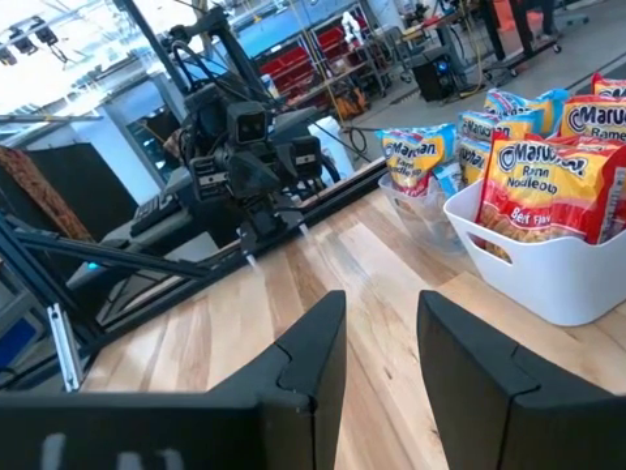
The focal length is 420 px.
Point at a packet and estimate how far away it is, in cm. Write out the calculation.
Position in the image: (417, 148)
Endpoints: (415, 128), (421, 194)
Span in the image = sqrt((421 - 415)^2 + (194 - 128)^2) = 66 px
Actual span: about 7.4 cm
Depth = focal length * actual span / span in the image = 420 * 7.4 / 66 = 47.1 cm
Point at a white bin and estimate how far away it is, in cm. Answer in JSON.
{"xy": [567, 278], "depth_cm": 28.3}
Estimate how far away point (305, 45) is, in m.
4.183
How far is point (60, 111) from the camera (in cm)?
412.8
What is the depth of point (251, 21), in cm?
400.8
